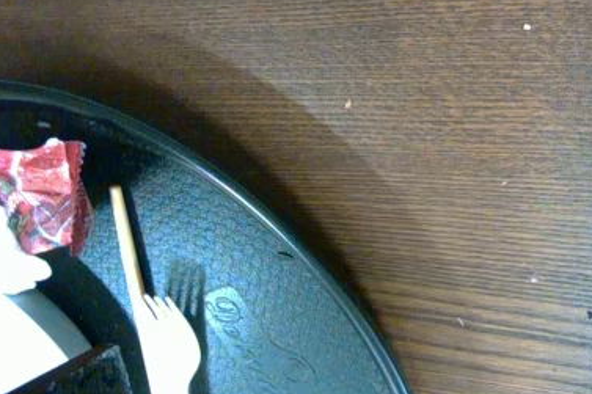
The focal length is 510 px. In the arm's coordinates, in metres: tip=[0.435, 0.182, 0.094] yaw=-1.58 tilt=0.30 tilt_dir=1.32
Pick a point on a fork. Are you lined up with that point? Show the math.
Fork: at (171, 350)
Going straight down, the gripper lands at: (449, 188)
Gap right in the picture ≈ -0.132 m
Gap up in the picture ≈ -0.100 m
Picture right, in the arm's axes = (cos(yaw), sin(yaw)) = (cos(-1.58), sin(-1.58)) = (-0.009, -1.000)
Picture up, in the arm's axes = (-sin(yaw), cos(yaw)) = (1.000, -0.009)
Move = gap right × picture right + gap up × picture up = -0.132 × (-0.009, -1.000) + (-0.100) × (1.000, -0.009) = (-0.099, 0.133) m
Goal = tip + move = (0.435, 0.182) + (-0.099, 0.133) = (0.336, 0.315) m
Length of the move = √((-0.099)² + 0.133²) = 0.166 m
Lined up (within 0.02 m)? 0.166 ≥ 0.02, so no
